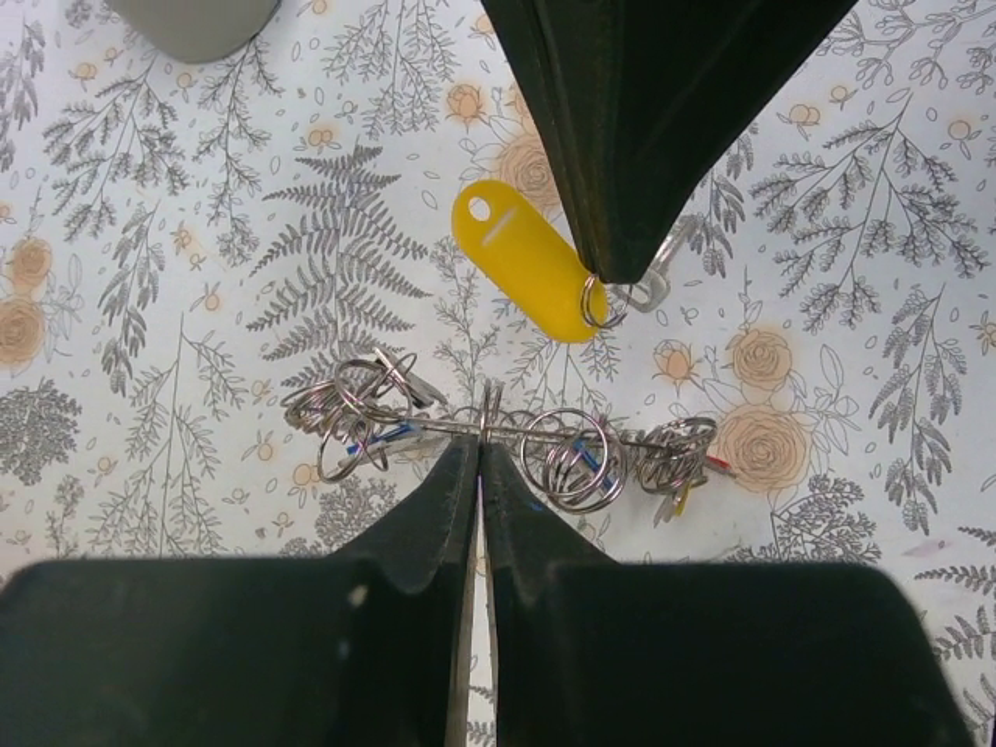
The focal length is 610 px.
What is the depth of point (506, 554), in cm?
8.0
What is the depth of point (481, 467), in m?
0.126
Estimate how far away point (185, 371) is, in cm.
33.1
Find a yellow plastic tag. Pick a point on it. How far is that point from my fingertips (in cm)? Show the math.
Where the fingertips would meet: pixel (480, 453), depth ≈ 14.9 cm
Yellow plastic tag: pixel (514, 245), depth ≈ 14.9 cm
Ahead = object depth - fingertip depth = 14.9 - 14.9 = 0.0 cm
Right of the fingertips ≈ 0.8 cm
Down from the fingertips ≈ -5.1 cm
Straight-line distance = sqrt(ahead^2 + right^2 + down^2) = sqrt(0.0^2 + 0.8^2 + (-5.1)^2) = 5.2 cm
